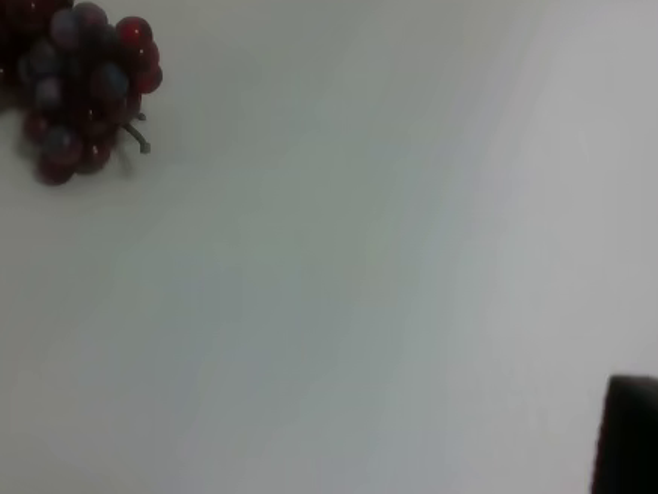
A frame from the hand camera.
distance camera to the spot at pixel (524, 149) (cm) = 48.9
the spot at pixel (32, 383) camera distance (cm) = 40.2
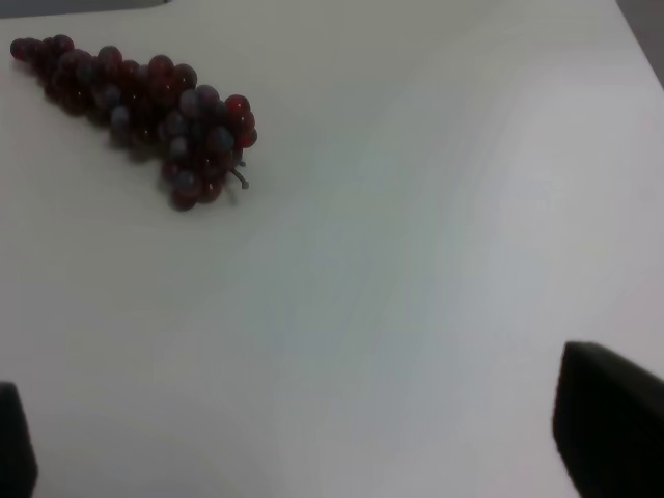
distance camera to the spot at pixel (433, 123) (cm) = 52.1
the spot at pixel (293, 35) camera distance (cm) = 58.5
